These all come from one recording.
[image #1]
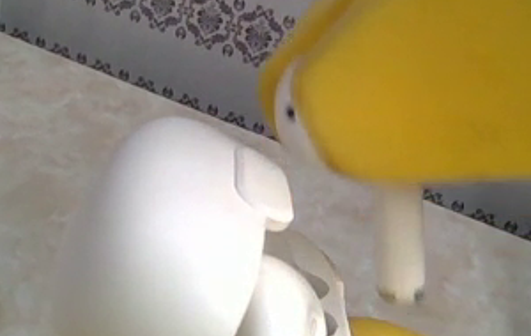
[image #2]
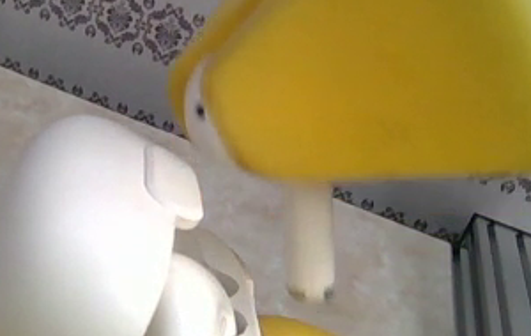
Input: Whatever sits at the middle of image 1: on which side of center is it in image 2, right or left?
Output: left
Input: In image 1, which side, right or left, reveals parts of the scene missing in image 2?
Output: left
